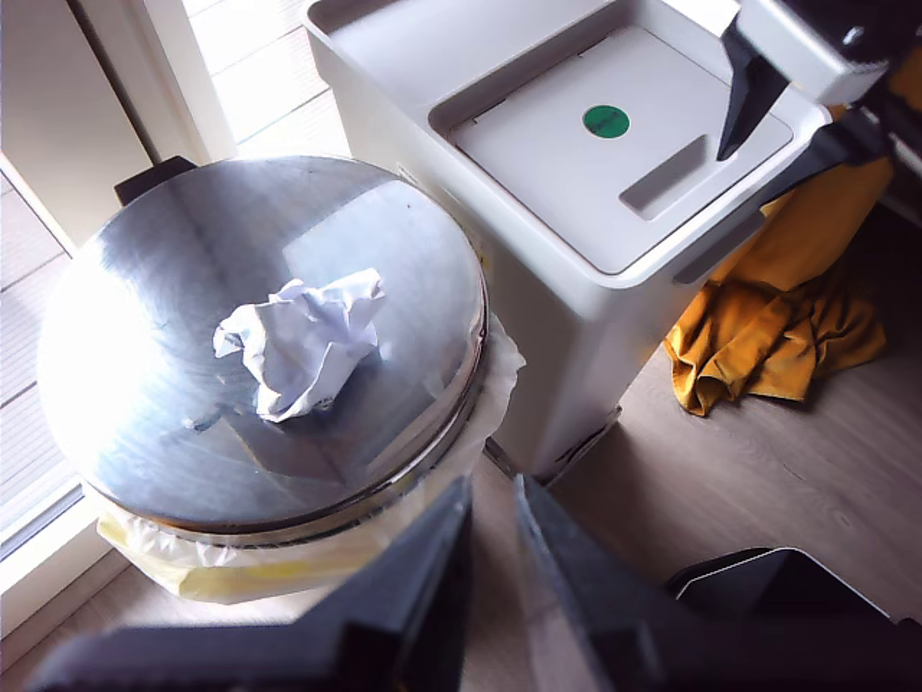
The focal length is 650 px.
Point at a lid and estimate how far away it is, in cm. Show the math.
Position in the image: (154, 418)
Edge pixels: (42, 351), (480, 351)
Size in the image = 480 − 42 = 438 px
Real size ≈ 28.0 cm
Depth = focal length × real size / size in the image = 650 × 28.0 / 438 = 41.6 cm
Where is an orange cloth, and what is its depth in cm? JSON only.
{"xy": [775, 320], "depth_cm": 119.2}
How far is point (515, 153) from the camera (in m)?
0.51
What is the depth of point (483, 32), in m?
0.56
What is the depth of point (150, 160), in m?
0.62
